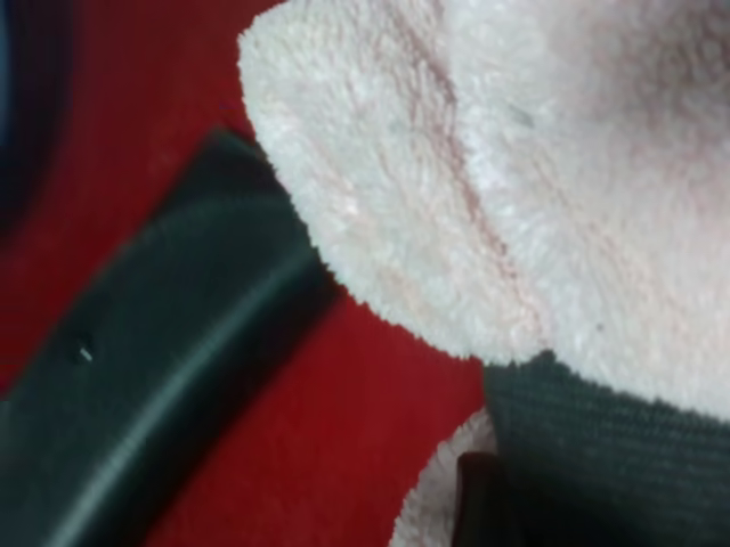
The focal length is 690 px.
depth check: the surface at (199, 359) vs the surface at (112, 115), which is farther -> The surface at (112, 115)
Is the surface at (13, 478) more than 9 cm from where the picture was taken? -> Yes
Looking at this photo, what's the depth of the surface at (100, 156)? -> About 24.5 cm
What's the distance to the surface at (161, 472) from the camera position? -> About 22.1 cm
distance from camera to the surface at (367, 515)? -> About 24.2 cm
